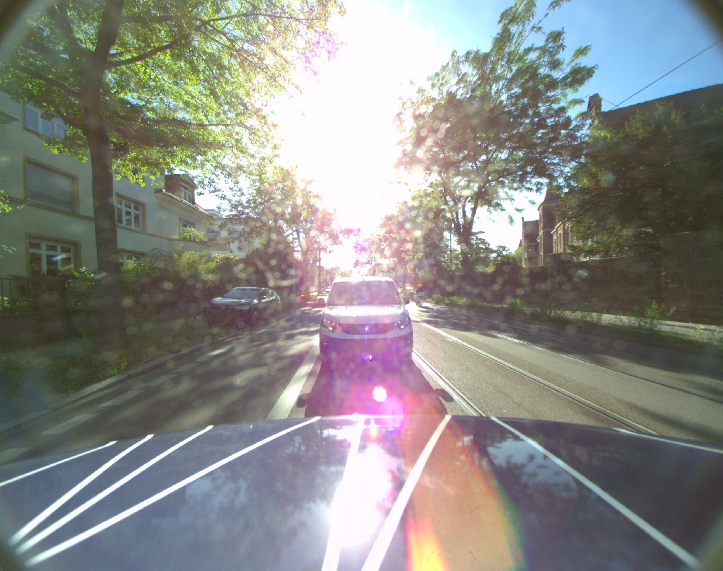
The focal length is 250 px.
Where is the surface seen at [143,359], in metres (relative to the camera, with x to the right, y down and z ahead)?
(-4.65, 1.51, 5.38)

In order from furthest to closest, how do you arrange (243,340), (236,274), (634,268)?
(236,274), (634,268), (243,340)

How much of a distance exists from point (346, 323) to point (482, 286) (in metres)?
18.5

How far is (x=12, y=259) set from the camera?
9.99 meters

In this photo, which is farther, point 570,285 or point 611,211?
point 611,211

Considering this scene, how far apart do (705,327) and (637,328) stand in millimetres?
3408

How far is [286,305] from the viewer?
16.8 metres

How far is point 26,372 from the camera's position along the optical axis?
3.98 meters

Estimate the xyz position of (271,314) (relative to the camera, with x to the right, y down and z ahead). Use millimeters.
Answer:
(-4449, 1254, 12379)

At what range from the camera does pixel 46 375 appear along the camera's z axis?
4217mm

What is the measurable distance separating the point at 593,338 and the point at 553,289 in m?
6.87

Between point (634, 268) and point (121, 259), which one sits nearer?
point (634, 268)

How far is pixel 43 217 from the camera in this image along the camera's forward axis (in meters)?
11.0

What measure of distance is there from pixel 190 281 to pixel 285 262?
1650 cm

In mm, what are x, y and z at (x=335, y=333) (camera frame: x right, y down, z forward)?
(-473, 772, 4336)

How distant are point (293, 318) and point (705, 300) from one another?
15331 mm

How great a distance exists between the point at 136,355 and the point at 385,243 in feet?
152

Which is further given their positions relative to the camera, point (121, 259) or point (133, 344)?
point (121, 259)

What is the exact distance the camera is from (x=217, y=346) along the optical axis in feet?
24.9

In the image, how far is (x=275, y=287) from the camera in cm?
2704

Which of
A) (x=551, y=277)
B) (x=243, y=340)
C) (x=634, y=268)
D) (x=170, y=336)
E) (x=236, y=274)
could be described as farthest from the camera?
(x=236, y=274)

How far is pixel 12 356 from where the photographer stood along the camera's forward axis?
6.03 meters

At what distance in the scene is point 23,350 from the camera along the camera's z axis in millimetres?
6373
